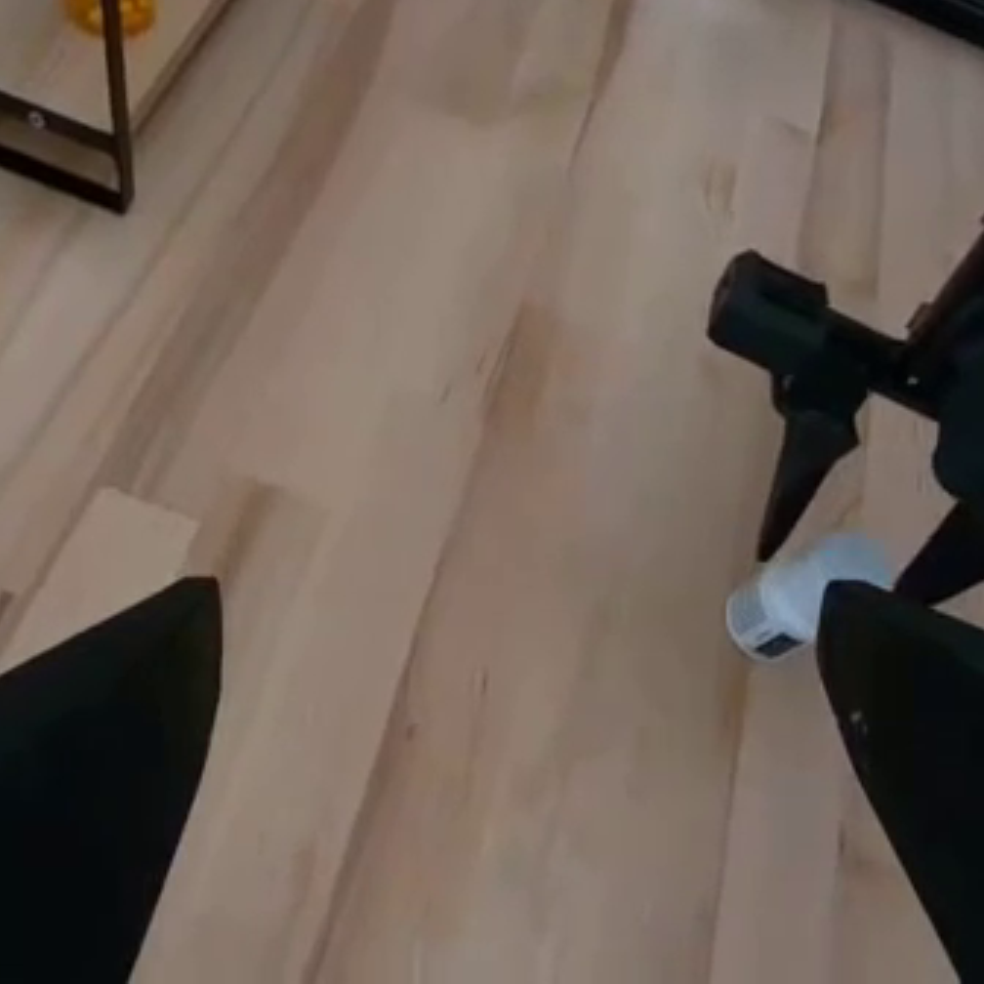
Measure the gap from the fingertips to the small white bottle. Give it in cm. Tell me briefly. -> Estimated at 29.1 cm.
